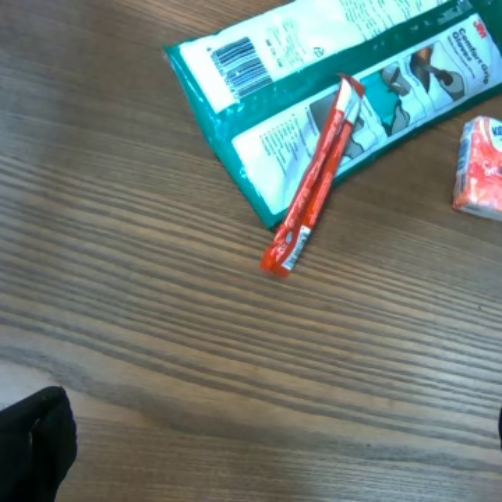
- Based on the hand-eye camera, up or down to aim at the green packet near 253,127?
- Up.
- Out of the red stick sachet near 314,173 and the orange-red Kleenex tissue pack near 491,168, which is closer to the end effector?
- The red stick sachet.
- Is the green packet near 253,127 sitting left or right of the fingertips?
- Left.
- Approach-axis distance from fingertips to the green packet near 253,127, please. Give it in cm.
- ~24.7cm.
